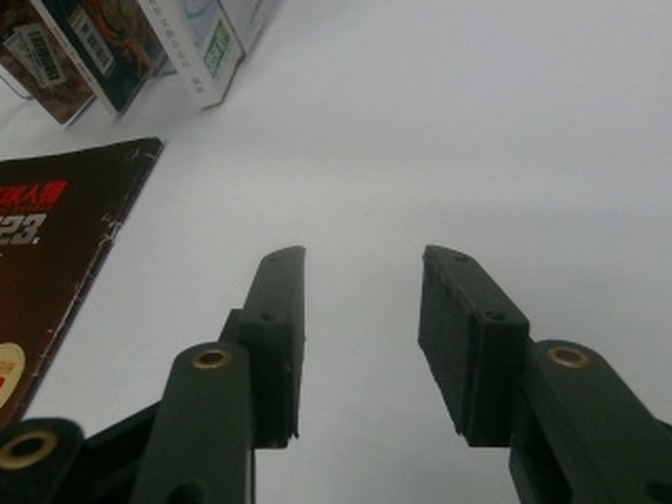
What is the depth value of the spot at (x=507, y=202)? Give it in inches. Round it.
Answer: 7 in
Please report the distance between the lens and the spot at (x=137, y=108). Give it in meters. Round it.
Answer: 0.33 m
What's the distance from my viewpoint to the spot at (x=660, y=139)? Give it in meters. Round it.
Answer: 0.19 m
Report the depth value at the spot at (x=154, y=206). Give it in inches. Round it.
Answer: 10 in
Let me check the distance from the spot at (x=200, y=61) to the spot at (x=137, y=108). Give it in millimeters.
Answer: 85 mm
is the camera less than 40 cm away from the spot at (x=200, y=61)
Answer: Yes
